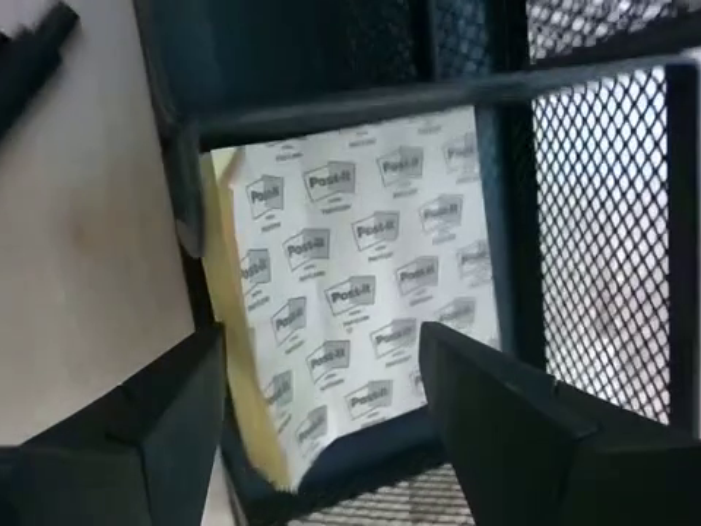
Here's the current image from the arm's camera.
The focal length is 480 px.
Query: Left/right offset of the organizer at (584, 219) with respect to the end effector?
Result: 8.7 cm right
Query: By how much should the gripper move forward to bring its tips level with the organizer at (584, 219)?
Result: 5.5 cm
